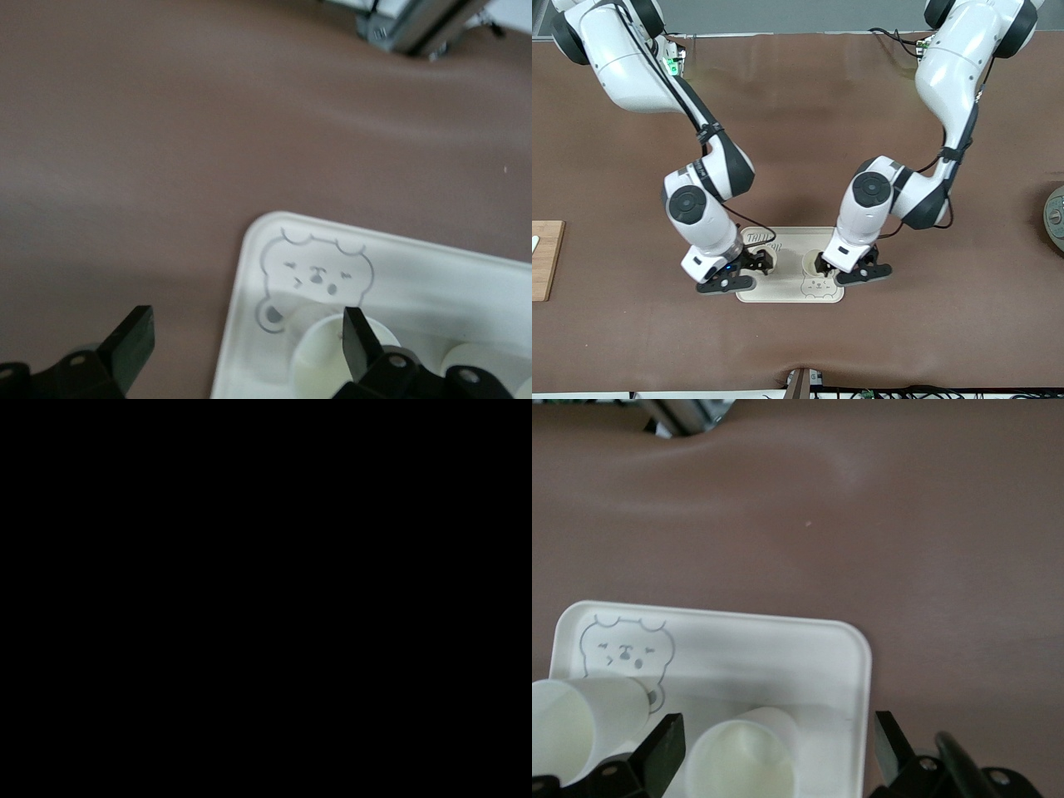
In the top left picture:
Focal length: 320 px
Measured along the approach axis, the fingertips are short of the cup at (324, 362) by 1.3 inches.
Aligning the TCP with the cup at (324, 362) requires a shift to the right.
